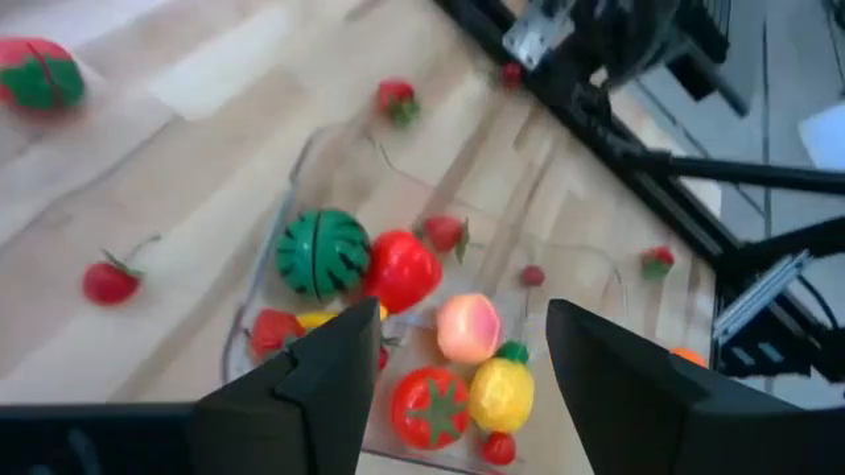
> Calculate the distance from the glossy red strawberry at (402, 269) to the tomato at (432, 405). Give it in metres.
I'd say 0.091 m.
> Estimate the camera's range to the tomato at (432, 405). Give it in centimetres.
27.4 cm, roughly.
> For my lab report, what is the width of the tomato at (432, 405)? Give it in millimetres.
51 mm wide.
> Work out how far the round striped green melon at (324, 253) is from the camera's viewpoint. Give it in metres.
Around 0.263 m.
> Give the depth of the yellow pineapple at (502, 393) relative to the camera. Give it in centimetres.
That's 31.1 cm.
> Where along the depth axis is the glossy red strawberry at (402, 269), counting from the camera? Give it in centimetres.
29.4 cm or so.
